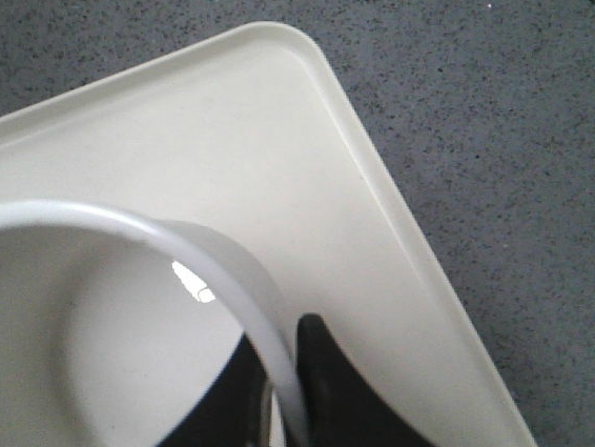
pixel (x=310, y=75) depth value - 29.8 centimeters
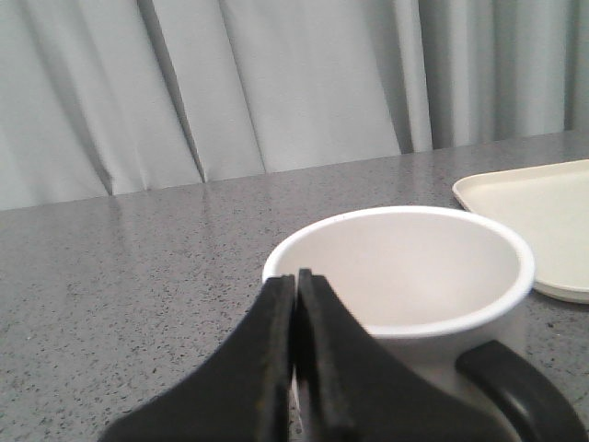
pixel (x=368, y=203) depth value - 46.6 centimeters
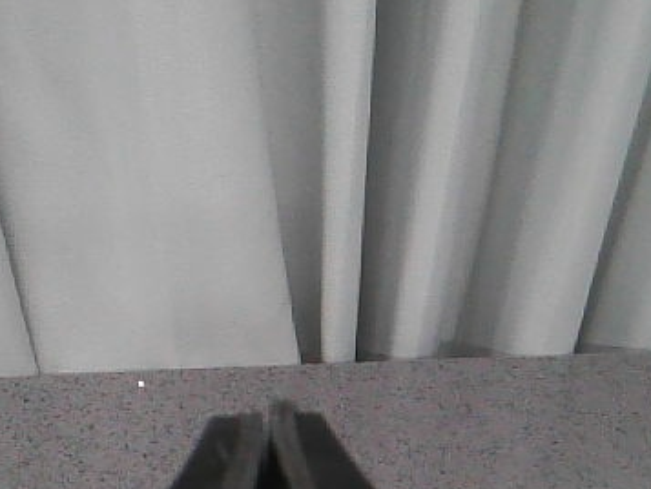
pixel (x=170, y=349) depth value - 64.8 centimeters
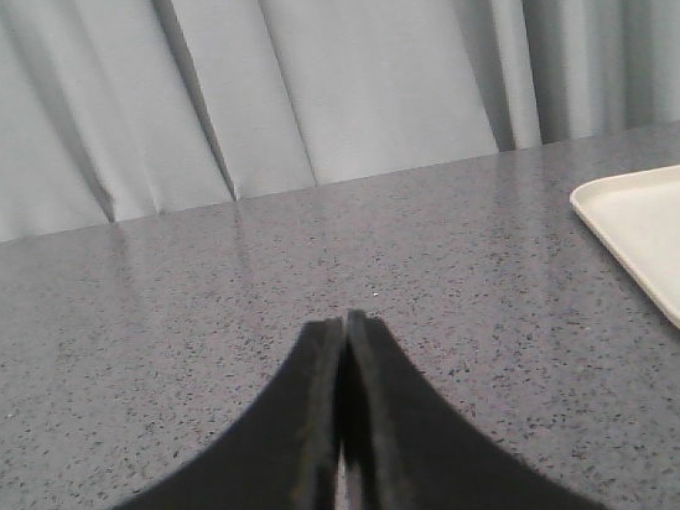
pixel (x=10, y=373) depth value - 38.2 centimeters
